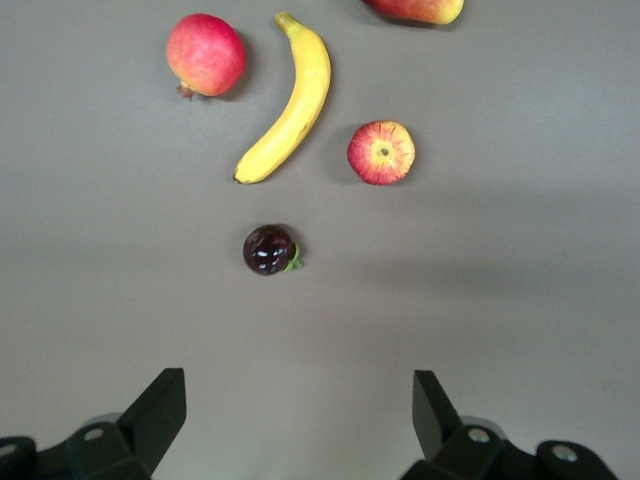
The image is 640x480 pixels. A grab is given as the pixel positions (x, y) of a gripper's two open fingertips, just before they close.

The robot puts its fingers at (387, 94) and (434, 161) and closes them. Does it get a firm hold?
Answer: No

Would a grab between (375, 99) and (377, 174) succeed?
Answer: No

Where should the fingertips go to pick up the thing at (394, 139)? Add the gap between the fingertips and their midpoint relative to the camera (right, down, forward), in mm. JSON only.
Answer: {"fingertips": [[369, 192], [389, 112]], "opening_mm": 88, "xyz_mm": [62, -100, 427]}

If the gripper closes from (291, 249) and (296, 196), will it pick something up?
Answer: No

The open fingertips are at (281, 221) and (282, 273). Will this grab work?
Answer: Yes

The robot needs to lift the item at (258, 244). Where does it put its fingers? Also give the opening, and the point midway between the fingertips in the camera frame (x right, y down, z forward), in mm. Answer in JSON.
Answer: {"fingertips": [[271, 212], [271, 280]], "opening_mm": 87, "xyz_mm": [-63, 4, 474]}

